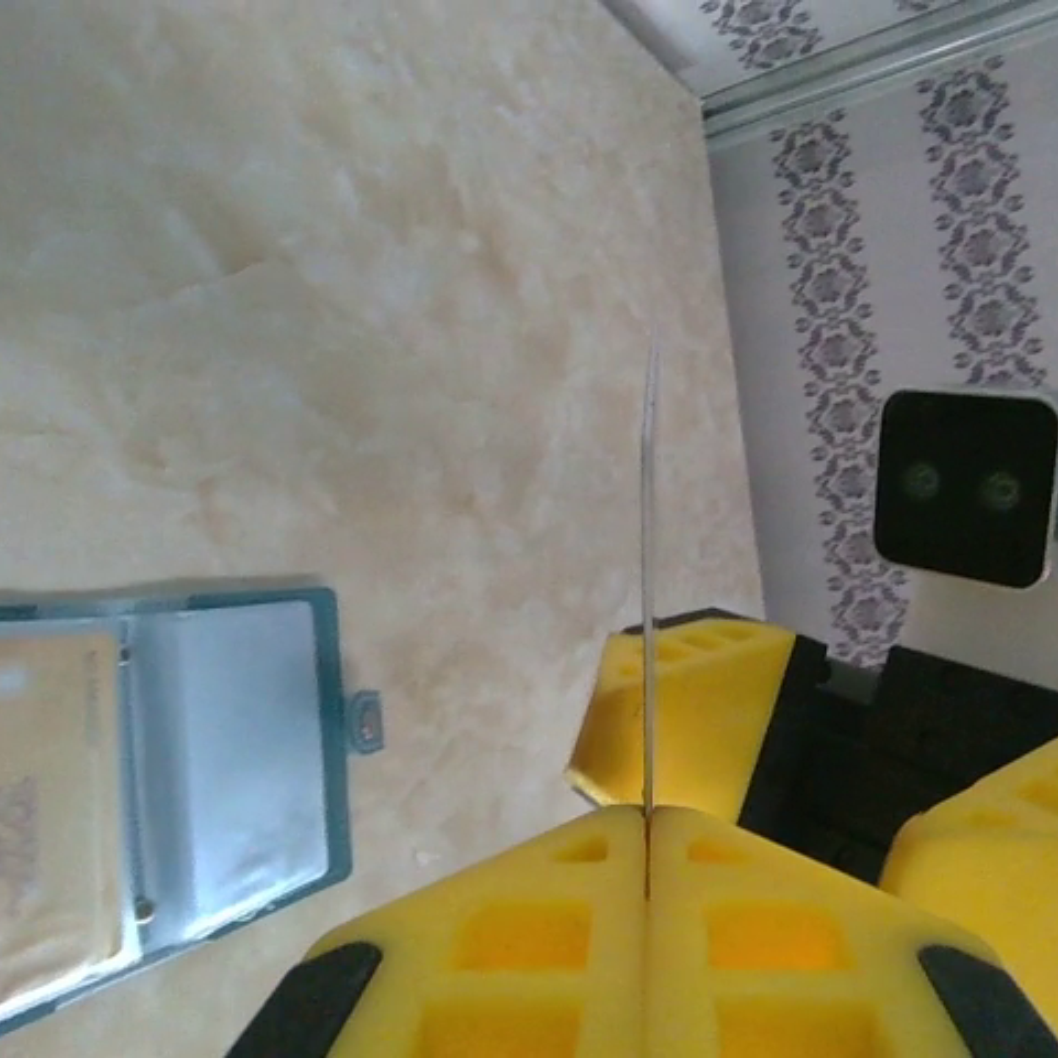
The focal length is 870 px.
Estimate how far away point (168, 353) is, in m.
0.272
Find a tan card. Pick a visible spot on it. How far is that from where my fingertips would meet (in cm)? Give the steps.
Where the fingertips would meet: at (647, 852), depth ≈ 9.4 cm
Tan card: at (34, 732), depth ≈ 21.5 cm
Forward = object depth − fingertip depth = 21.5 − 9.4 = 12.1 cm
Right of the fingertips ≈ -15.3 cm
Down from the fingertips ≈ 1.5 cm
Distance = √(forward² + right² + down²) = √(12.1² + (-15.3)² + 1.5²) = 19.6 cm
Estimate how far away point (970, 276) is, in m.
0.722
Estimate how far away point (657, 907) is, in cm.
6.9
